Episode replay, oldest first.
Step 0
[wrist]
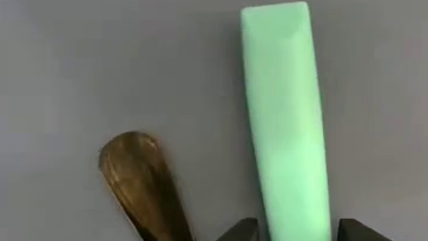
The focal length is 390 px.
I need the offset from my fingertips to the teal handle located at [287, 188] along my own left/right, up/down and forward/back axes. 7 millimetres to the left, 22 millimetres up and 15 millimetres back, relative to the hand.
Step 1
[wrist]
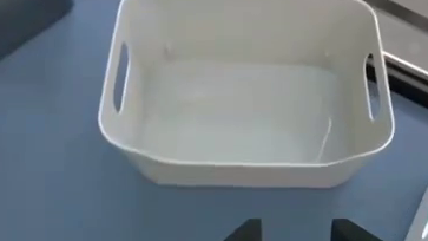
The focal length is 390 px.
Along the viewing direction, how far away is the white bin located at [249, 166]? About 258 millimetres.
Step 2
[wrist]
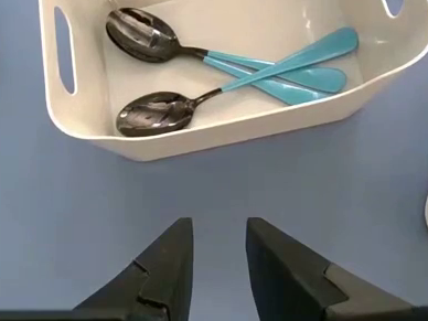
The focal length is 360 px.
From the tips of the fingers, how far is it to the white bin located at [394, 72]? approx 121 millimetres
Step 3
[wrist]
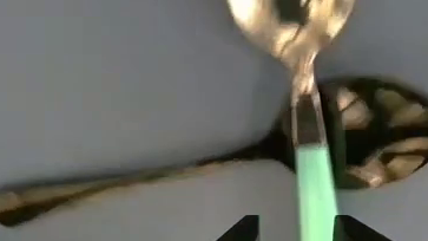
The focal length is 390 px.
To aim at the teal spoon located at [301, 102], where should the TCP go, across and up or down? 1 millimetre to the left and 34 millimetres up.
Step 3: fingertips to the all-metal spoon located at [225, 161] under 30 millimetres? no
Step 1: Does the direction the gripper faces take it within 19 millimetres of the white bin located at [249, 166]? no
